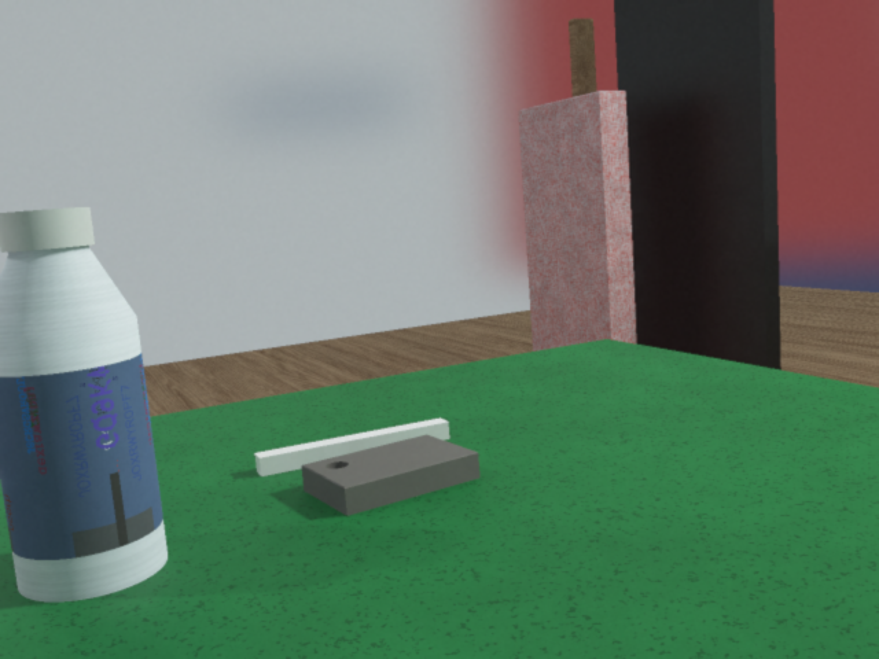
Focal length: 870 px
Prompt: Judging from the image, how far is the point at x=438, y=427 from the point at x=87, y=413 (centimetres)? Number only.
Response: 20.3

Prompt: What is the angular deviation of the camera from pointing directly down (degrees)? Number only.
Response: 81

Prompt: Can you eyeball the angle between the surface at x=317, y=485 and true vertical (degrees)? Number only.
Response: 0

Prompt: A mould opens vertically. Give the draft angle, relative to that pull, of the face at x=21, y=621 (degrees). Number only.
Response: 90

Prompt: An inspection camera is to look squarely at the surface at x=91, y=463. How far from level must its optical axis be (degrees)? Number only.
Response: 0

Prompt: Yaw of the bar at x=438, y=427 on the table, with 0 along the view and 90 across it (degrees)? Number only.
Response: 66

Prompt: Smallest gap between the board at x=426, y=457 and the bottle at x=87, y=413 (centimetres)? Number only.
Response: 6.9

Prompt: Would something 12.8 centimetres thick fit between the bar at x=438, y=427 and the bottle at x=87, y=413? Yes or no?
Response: No.

